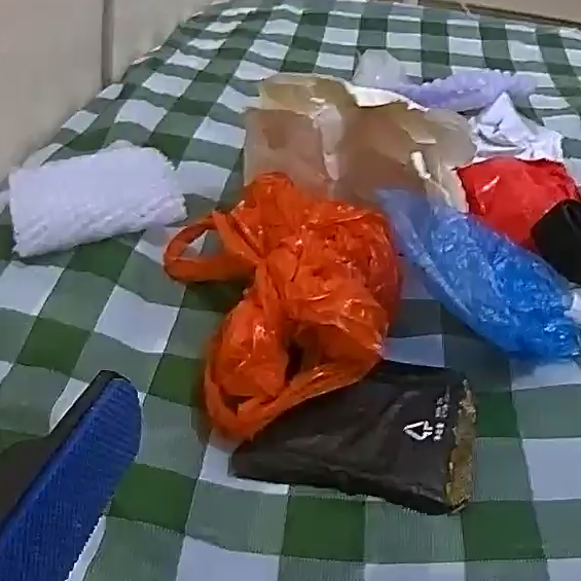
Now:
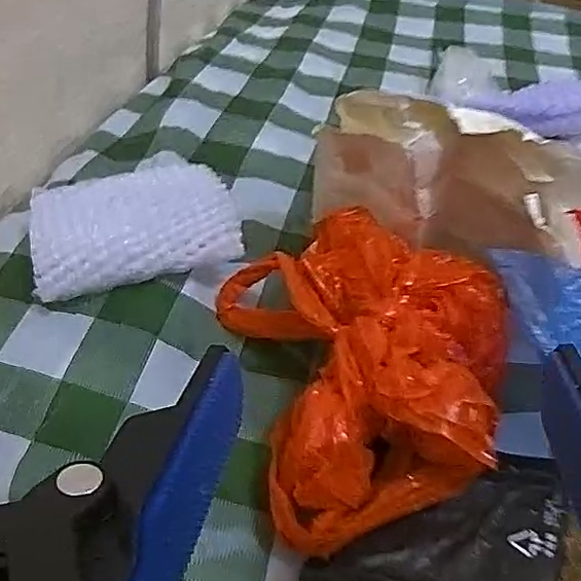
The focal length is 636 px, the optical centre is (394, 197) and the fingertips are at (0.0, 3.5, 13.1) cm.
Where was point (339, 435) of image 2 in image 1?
[258, 333]
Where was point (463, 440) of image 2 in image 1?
[355, 332]
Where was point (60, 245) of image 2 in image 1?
[35, 209]
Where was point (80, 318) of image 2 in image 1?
[53, 269]
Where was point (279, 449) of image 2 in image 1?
[212, 355]
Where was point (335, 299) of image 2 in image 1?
[258, 241]
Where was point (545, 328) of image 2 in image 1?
[421, 248]
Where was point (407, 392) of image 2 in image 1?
[309, 296]
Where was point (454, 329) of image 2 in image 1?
[349, 254]
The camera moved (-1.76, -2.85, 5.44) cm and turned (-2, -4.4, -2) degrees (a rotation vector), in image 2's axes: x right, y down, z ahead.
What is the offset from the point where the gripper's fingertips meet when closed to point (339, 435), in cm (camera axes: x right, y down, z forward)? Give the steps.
In image 1: (258, 333)
Lens distortion: large, but it has little effect on this depth
Corrected for the turn = (258, 333) rotated by (2, 4.4, 2) degrees = (305, 304)
Shift in y = 304 - 435 = -131 px
Pixels from centre = 304 - 197 = 107 px
Depth = (focal length * move down - pixels from centre * move ahead) / shift = (636 * (-2.85) - 107 * 5.44) / (-131) = (-1812.6 - 582.08) / (-131) = -2394.68 / (-131) = 18.3 cm
Right of the camera ≈ -1.7 cm
Down from the camera ≈ 7.2 cm
From the fingertips = (right, down, depth) - fingertips = (-1.7, 7.2, 18.3) - (0.0, 3.5, 13.1) = (-1.7, 3.7, 5.2) cm
Between the fingers? no
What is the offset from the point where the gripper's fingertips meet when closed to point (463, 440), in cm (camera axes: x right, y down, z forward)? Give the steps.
In image 1: (355, 332)
Lens distortion: too large to triangulate
Depth by eye ≈ 17.1 cm
Right of the camera ≈ 1.9 cm
Down from the camera ≈ 6.9 cm
From the fingertips = (right, down, depth) - fingertips = (1.9, 6.9, 17.1) - (0.0, 3.5, 13.1) = (1.9, 3.4, 4.0) cm
Between the fingers? no
